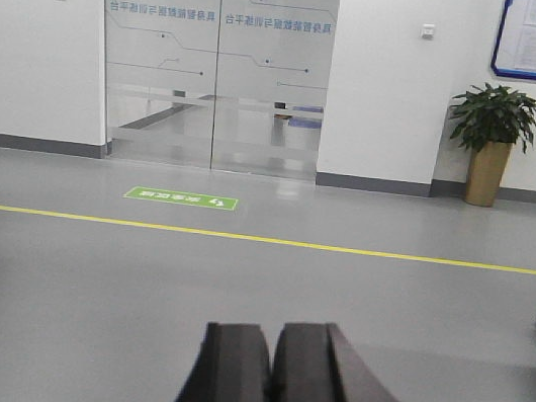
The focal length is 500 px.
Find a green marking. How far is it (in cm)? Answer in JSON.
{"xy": [141, 193], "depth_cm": 345.9}
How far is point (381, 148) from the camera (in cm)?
409.6
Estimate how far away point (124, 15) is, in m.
3.976
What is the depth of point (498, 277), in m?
2.664
